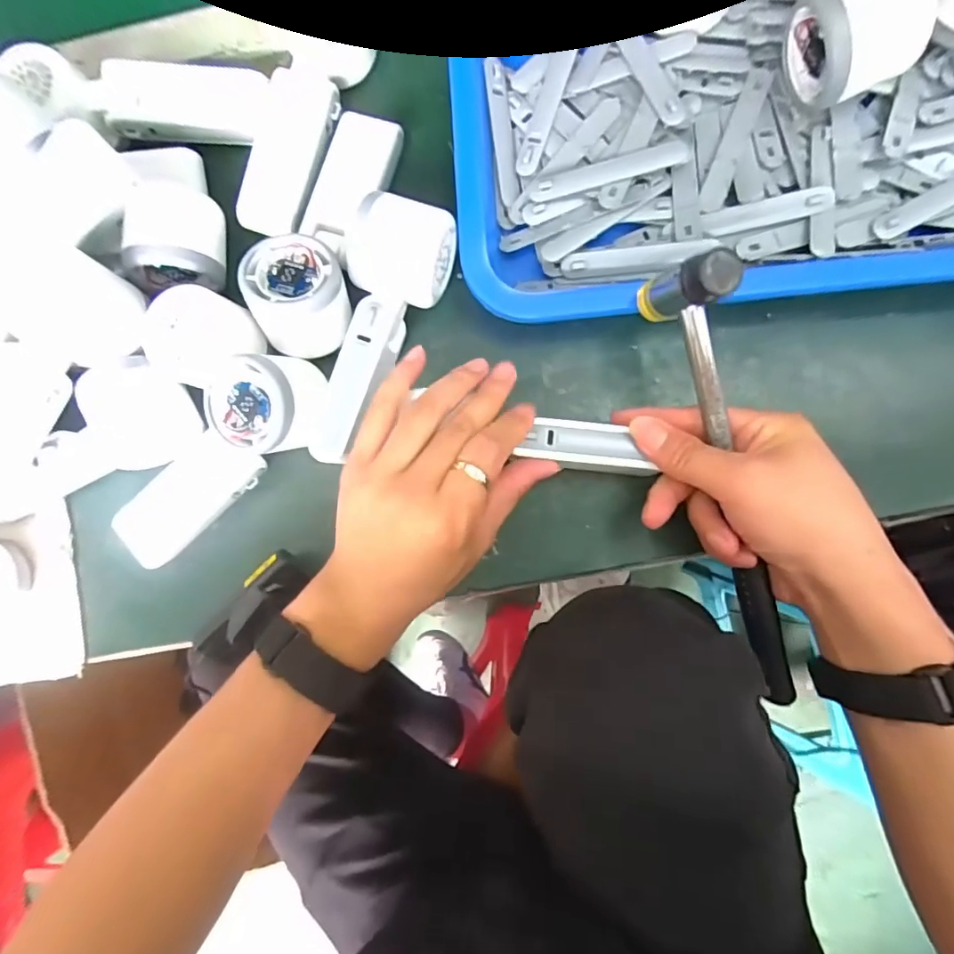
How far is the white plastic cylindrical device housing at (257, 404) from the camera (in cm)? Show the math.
Opposite edges: (202, 400), (324, 399)
Physical size across the line of sight ≈ 7.4 cm
Size in the image = sqrt((324 - 202)^2 + (400 - 399)^2) = 122 px
Focal length ≈ 520 px
Depth = focal length * physical size / size in the image = 520 * 7.4 / 122 = 31.5 cm
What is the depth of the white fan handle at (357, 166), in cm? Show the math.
Opposite edges: (377, 118), (334, 234)
Physical size across the line of sight ≈ 8.3 cm
Size in the image = sqrt((377 - 334)^2 + (234 - 118)^2) = 124 px
Depth = focal length * physical size / size in the image = 520 * 8.3 / 124 = 34.8 cm
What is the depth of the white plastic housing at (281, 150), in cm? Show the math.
Opposite edges: (313, 69), (264, 236)
Physical size across the line of sight ≈ 11.6 cm
Size in the image = sqrt((313 - 264)^2 + (236 - 69)^2) = 174 px
Depth = focal length * physical size / size in the image = 520 * 11.6 / 174 = 34.7 cm
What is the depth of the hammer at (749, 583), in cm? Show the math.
Opposite edges: (715, 248), (769, 701)
Physical size across the line of sight ≈ 24.5 cm
Size in the image = sqrt((769 - 715)^2 + (701 - 248)^2) = 456 px
Depth = focal length * physical size / size in the image = 520 * 24.5 / 456 = 27.9 cm
